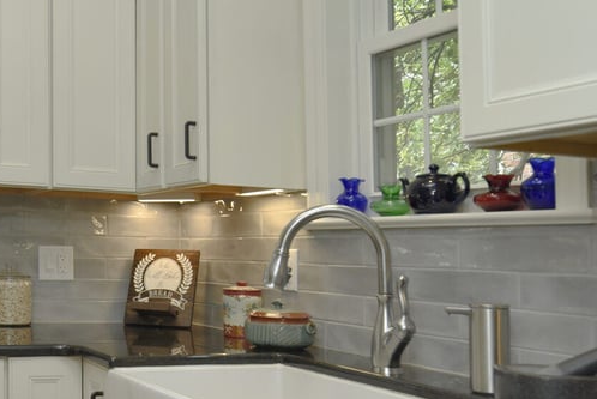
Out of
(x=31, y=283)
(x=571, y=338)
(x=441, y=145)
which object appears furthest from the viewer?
(x=31, y=283)

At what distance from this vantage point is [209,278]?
130 inches

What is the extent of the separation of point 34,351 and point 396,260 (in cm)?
108

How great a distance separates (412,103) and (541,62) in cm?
110

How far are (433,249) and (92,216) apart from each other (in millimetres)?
1562

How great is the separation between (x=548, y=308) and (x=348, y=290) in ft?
2.45

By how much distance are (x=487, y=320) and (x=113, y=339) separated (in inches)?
52.3

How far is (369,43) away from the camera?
8.81 feet

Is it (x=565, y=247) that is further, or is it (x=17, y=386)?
(x=17, y=386)

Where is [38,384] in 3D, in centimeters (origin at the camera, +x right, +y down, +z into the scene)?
(-77, 55, 253)

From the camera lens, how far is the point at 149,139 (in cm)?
300

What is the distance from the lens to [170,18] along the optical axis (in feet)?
9.40

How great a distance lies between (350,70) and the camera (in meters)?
2.71

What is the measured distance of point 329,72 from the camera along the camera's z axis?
8.80ft

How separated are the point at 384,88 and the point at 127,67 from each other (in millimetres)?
962

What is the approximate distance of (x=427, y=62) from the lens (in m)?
2.52

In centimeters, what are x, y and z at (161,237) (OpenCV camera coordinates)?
(-54, 15, 346)

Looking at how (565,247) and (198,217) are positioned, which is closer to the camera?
(565,247)

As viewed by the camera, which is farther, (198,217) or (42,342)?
(198,217)

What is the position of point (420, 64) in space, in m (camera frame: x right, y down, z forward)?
(0.33, -0.37, 2.55)

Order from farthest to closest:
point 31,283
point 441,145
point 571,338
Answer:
point 31,283 > point 441,145 > point 571,338

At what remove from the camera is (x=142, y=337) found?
9.36 feet

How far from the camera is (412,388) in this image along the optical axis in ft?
6.10
